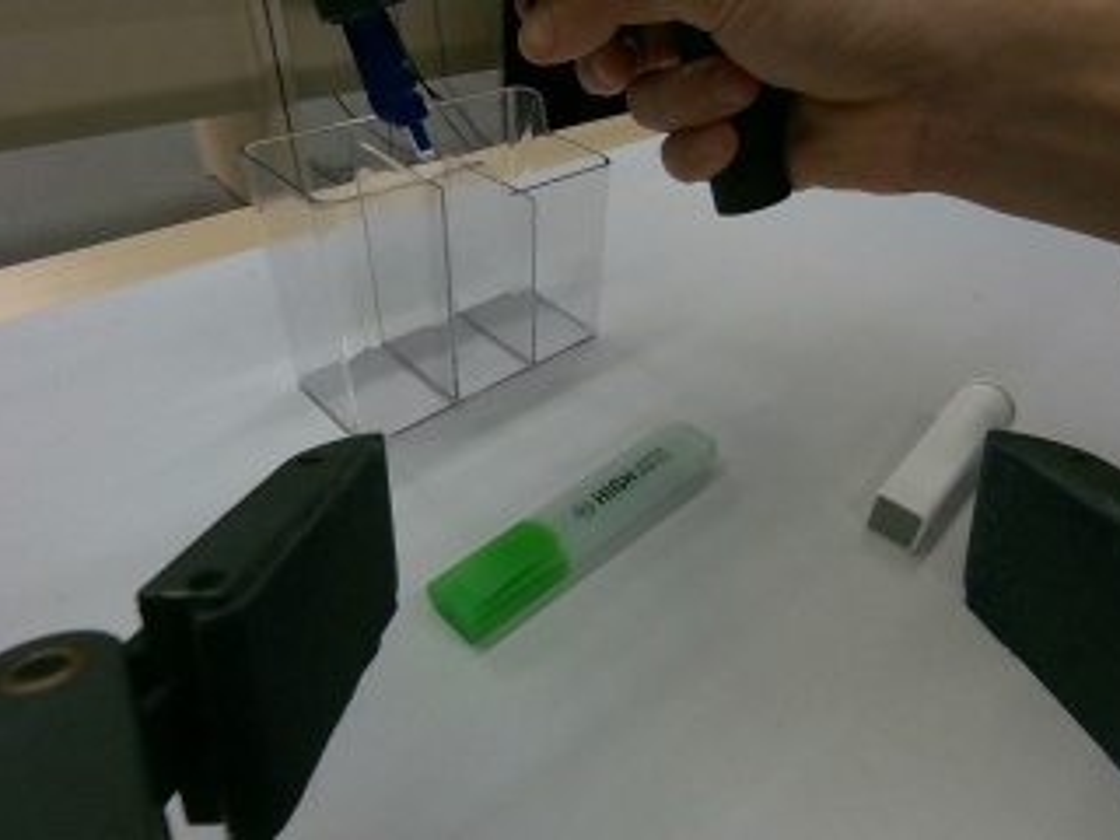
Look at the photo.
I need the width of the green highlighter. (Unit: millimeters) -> Approximately 26 millimetres
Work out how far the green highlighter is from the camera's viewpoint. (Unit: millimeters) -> Approximately 249 millimetres
